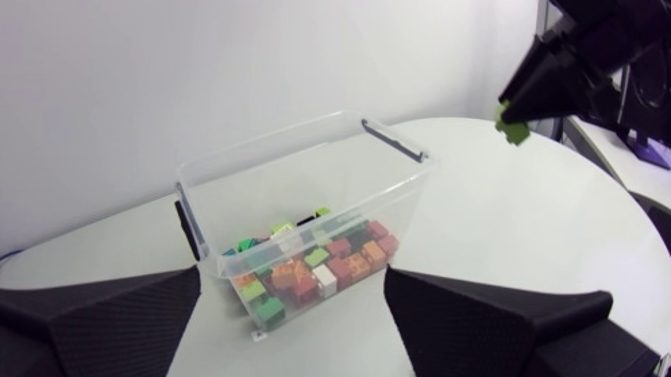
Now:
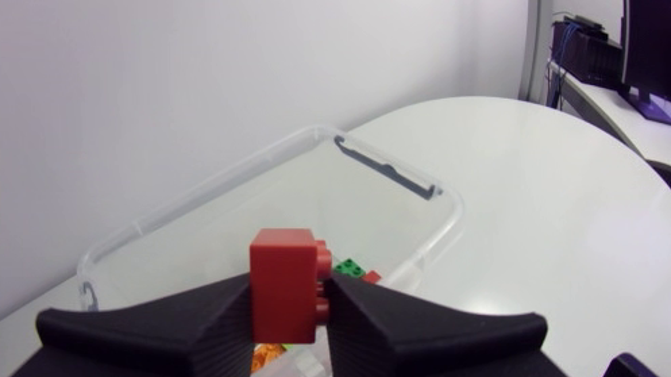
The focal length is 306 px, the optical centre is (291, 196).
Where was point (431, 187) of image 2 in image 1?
[420, 153]
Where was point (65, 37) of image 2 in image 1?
[162, 17]
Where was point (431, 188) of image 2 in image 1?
[420, 153]
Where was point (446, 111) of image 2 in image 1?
[452, 125]
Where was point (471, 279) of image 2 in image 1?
[454, 243]
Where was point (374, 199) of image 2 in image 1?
[384, 165]
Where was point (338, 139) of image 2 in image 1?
[363, 121]
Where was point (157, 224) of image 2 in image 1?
[235, 158]
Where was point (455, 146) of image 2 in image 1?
[454, 152]
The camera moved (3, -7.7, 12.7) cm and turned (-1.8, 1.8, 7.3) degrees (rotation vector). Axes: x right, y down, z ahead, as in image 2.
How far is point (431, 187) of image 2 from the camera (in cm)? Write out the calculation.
Match in image 1: (420, 153)
Lens distortion: too large to triangulate
Depth by eye ≈ 22.5 cm
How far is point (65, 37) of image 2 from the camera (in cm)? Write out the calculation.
Match in image 1: (162, 17)
Lens distortion: too large to triangulate
Depth by eye ≈ 28.8 cm
